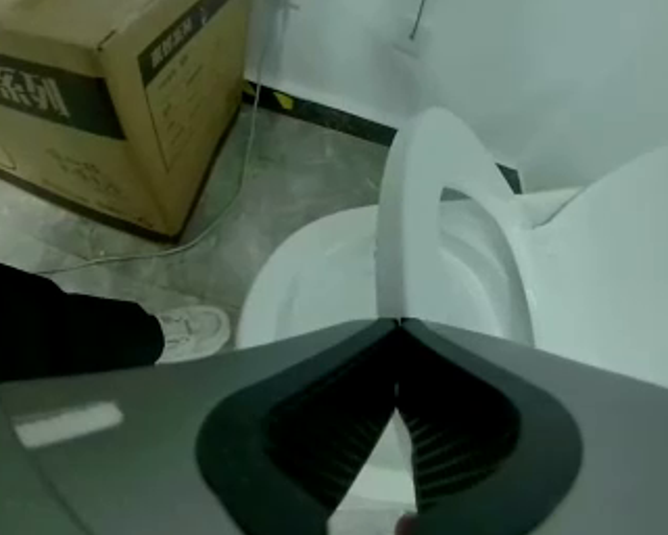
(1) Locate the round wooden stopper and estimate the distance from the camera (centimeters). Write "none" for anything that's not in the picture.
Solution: none
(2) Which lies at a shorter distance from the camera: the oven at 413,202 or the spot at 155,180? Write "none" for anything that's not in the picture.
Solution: none
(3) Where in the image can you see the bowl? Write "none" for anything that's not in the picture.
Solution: 293,272
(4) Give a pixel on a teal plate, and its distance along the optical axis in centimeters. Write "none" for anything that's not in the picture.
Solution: none
